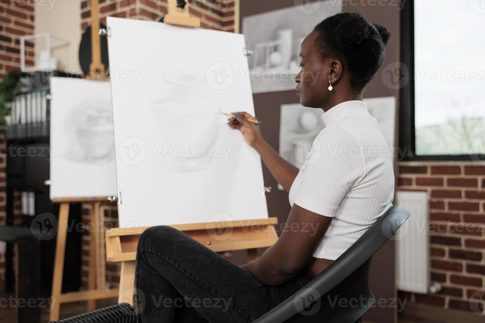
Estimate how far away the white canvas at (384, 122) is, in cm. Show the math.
Endpoints: (392, 96), (392, 152)
True size ≈ 28.0 cm
Apparent size = 152 - 96 = 56 px
Focal length ≈ 410 px
Depth = focal length × true size / apparent size = 410 × 28.0 / 56 = 205.0 cm
